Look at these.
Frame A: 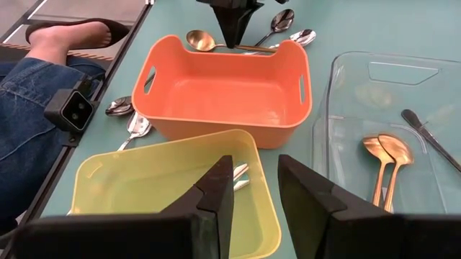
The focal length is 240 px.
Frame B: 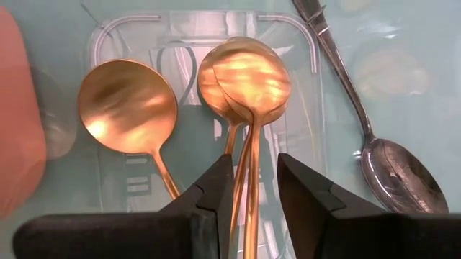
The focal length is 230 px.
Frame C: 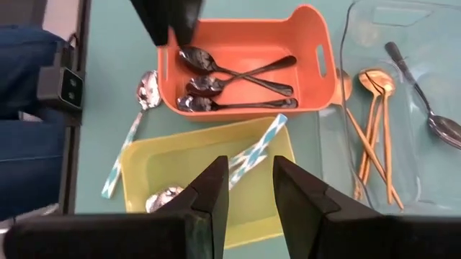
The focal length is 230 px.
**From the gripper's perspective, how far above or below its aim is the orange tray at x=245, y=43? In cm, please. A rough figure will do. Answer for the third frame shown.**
up: 5cm

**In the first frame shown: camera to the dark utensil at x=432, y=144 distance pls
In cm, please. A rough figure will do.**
approximately 32cm

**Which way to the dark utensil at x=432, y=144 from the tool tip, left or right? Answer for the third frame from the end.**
right

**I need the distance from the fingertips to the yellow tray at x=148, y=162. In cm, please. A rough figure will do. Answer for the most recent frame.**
approximately 22cm

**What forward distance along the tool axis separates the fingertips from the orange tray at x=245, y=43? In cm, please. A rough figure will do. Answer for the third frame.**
approximately 28cm

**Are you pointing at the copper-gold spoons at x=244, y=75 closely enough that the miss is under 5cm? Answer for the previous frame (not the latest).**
yes

